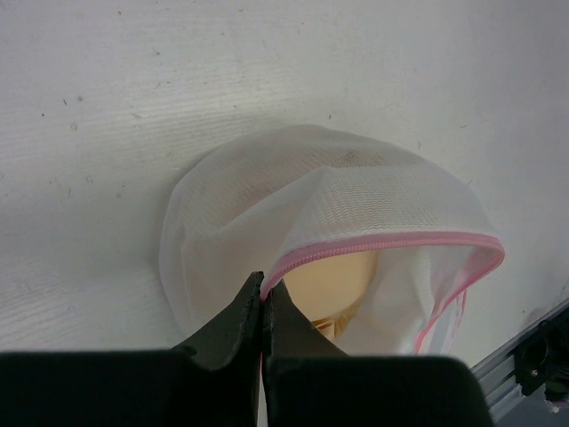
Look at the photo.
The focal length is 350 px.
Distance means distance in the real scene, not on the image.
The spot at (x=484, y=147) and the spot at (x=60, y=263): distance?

They're about 388 millimeters apart.

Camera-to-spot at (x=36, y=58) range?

It's about 183 millimeters away.

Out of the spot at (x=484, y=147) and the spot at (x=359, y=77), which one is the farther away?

Probably the spot at (x=484, y=147).

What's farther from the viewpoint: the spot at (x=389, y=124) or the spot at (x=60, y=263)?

My answer is the spot at (x=389, y=124).

